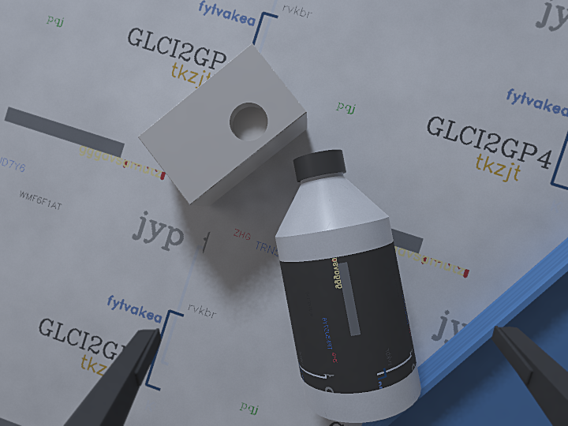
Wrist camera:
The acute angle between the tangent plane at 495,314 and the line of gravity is 0 deg.
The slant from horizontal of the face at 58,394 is 0 deg.
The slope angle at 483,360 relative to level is 0 deg.
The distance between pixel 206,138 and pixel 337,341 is 13.6 centimetres.
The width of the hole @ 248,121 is 2.3 centimetres.
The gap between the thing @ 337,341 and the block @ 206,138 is 1.6 centimetres.
